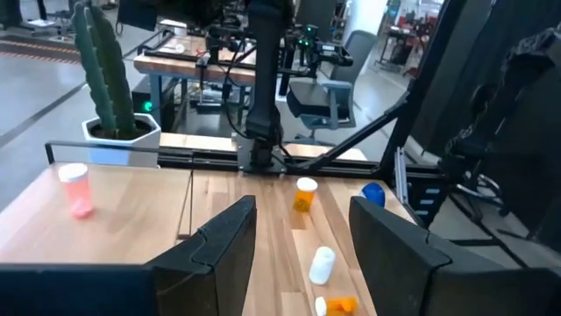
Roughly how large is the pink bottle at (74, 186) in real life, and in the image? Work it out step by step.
Actual size ≈ 6.7 cm
Edges: (71, 163), (79, 218)
Size in the image = √((79 − 71)² + (218 − 163)²) = 56 px
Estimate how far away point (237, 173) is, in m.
0.743
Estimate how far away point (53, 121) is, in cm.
239.7
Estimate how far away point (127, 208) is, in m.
0.363
